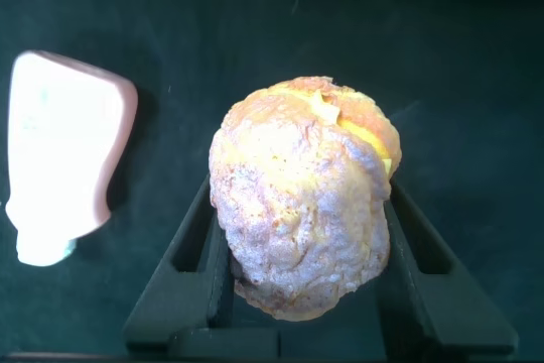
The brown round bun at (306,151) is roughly 48 millimetres across.
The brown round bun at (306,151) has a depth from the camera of 80 millimetres.
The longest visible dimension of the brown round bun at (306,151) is 74 millimetres.
